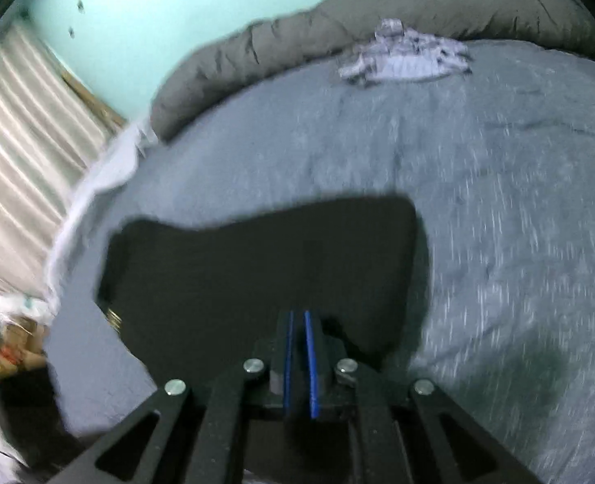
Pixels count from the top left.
A straight line from pixel (448,76) to the grey blanket at (479,185) would be 253 millimeters long.
Pixel (202,294) is more remote from the camera than the grey blanket at (479,185) by 46 millimeters.
Depth comparison of the white sheet at (105,176) and pixel (309,58): the farther is the white sheet at (105,176).
The z-distance from the camera to pixel (448,76) is 282 millimeters.
For pixel (127,209) versus pixel (369,385), closer to the camera is pixel (369,385).
Pixel (127,209) and the white sheet at (105,176) are 507 millimeters apart.
